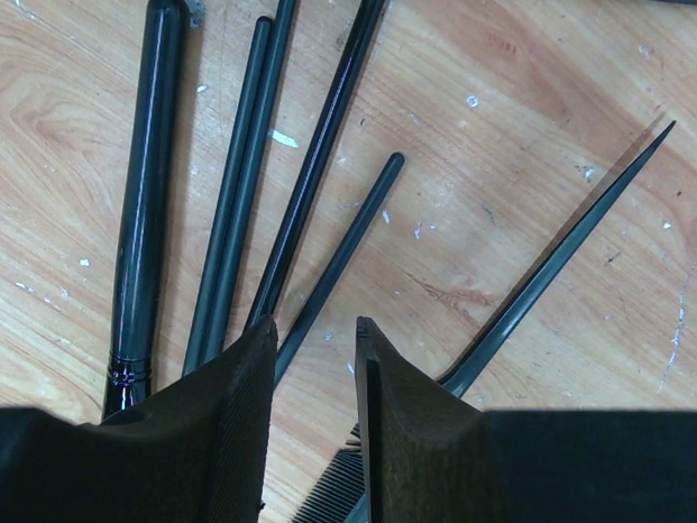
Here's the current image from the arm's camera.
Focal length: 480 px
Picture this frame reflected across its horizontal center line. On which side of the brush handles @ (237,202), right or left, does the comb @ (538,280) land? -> right
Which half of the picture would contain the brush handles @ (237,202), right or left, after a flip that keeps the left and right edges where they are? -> left
